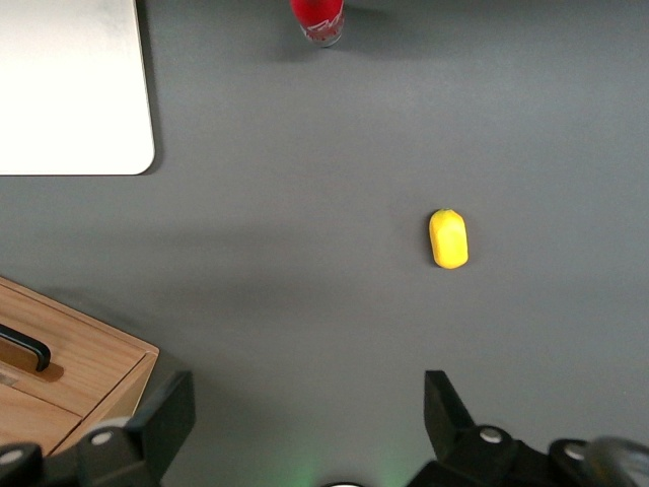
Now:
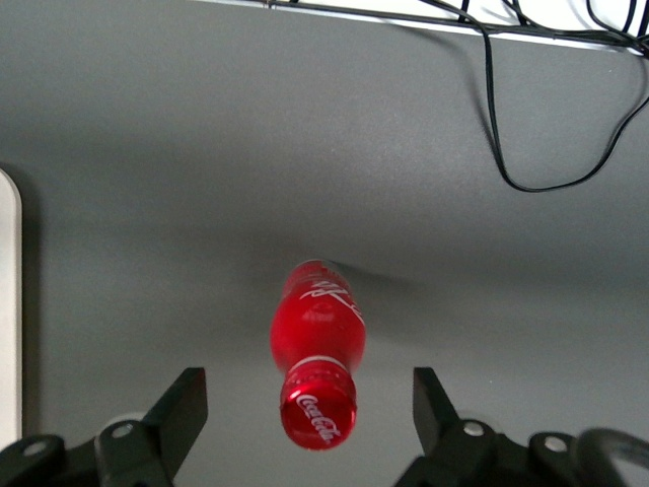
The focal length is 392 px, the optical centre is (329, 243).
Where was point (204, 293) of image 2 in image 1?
[250, 33]
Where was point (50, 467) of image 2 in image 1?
on the gripper
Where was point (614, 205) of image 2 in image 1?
out of view
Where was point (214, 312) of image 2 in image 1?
[258, 46]
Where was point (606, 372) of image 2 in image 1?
[528, 71]
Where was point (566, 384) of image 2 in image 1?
[499, 81]
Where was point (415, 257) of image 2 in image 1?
out of view
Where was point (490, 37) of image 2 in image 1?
out of view
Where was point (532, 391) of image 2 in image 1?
[475, 88]
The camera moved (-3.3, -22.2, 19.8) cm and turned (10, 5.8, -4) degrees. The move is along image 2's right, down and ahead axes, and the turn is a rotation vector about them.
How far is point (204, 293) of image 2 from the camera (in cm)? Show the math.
Same point in image 1: (250, 33)
Lens distortion: small
With the camera's turn undone = (250, 33) rotated by (-10, -5.8, 4) degrees = (227, 105)
Parallax in y = 105 - 293 = -188 px
Pixels from centre = 105 - 243 = -138 px
Depth = (focal length * move down - pixels from centre * move ahead) / parallax = (392 * (-22.2) - (-138) * 19.8) / (-188) = (-8702.4 - (-2732.4)) / (-188) = -5970 / (-188) = 31.8 cm
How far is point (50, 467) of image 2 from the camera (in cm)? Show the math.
Same point in image 1: it moves with the camera, so can't triangulate
Estimated depth ≈ 9.1 cm
